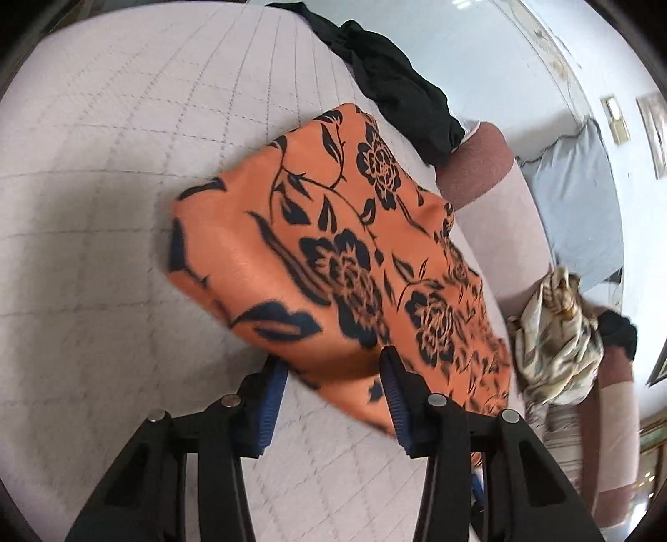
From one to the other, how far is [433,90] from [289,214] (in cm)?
48.7

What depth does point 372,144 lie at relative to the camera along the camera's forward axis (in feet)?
0.685

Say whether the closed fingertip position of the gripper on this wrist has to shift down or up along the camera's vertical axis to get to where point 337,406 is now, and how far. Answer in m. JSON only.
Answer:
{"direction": "down", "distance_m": 0.037}

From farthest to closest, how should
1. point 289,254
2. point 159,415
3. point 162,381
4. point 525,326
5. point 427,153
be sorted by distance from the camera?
point 525,326 > point 427,153 > point 289,254 > point 162,381 > point 159,415

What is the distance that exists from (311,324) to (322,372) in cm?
2.8

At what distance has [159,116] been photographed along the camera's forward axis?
0.113 meters

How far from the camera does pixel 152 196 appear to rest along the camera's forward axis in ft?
0.351

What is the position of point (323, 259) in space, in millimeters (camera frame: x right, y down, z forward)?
(-6, -15, 145)

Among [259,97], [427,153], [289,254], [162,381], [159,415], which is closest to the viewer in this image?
[159,415]

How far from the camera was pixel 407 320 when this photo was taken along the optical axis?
0.194 m

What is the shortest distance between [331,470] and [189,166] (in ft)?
0.698

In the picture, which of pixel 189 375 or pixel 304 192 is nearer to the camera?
pixel 189 375

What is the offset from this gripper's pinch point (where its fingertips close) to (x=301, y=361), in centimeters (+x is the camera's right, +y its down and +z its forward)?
(-1.6, 0.3, -0.7)

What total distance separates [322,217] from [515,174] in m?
0.587

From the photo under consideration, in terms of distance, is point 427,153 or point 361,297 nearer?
point 361,297

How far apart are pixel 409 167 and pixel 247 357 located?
379 mm

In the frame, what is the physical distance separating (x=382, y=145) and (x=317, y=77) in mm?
182

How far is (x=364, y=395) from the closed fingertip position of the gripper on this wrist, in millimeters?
34

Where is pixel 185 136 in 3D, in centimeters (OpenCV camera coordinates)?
(-9.8, -10.0, 12.7)

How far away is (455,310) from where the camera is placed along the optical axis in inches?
10.14

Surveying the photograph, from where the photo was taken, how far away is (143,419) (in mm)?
77

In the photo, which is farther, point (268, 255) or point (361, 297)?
point (361, 297)

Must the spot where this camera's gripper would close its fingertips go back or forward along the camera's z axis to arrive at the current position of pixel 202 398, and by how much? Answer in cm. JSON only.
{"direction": "back", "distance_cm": 3.0}

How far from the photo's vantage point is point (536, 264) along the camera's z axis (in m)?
0.531

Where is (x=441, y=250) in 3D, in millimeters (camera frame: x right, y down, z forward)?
(123, -40, 268)

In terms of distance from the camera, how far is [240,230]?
10.6cm

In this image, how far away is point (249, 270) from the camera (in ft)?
0.343
